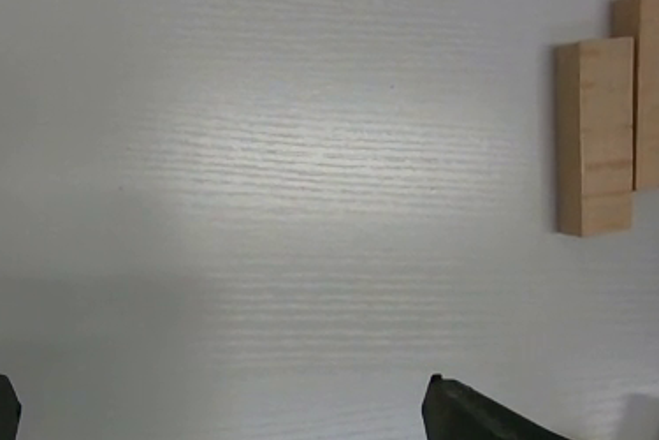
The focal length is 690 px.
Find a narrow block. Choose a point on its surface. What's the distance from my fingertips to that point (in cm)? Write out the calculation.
Where the fingertips would meet: at (216, 393), depth ≈ 14.9 cm
Narrow block: at (598, 67), depth ≈ 26.1 cm
Ahead = object depth − fingertip depth = 26.1 − 14.9 = 11.2 cm
Right of the fingertips ≈ 14.1 cm
Down from the fingertips ≈ -11.0 cm
Total distance = √(ahead² + right² + down²) = √(11.2² + 14.1² + (-11.0)²) = 21.1 cm
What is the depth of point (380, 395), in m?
0.283
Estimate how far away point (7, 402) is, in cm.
15.0
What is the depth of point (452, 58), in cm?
26.0
